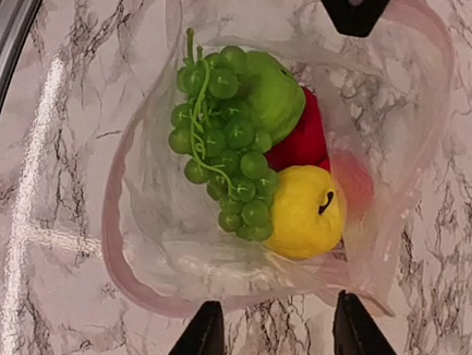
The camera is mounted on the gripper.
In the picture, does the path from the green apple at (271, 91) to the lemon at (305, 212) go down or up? down
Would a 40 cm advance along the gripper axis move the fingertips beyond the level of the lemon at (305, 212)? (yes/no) yes
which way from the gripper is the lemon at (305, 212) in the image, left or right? right
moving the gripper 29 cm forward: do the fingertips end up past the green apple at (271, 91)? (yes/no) yes
